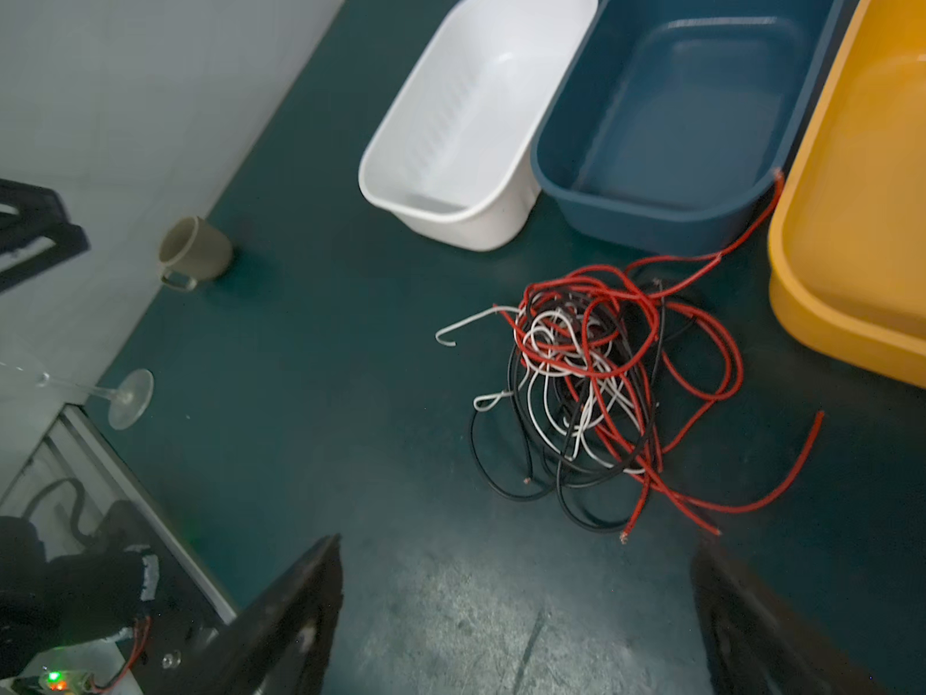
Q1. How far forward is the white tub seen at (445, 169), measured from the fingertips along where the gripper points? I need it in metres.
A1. 0.378m.

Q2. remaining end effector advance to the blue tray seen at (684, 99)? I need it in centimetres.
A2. 31.5cm.

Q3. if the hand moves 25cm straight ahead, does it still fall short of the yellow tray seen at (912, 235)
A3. No.

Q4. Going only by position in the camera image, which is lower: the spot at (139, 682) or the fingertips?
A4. The spot at (139, 682).

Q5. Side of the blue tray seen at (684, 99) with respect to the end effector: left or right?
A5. Right.

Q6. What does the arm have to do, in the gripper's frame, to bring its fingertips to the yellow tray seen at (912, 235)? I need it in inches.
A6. Right 9.6in, then up 1.3in, then forward 6.8in.

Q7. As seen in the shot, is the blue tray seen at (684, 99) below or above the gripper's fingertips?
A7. Above.

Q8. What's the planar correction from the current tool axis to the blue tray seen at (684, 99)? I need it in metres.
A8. Right 0.147m, then up 0.105m.

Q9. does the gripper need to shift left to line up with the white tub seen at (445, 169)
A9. Yes.

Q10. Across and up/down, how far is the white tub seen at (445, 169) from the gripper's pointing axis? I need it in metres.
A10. Left 0.069m, then up 0.048m.

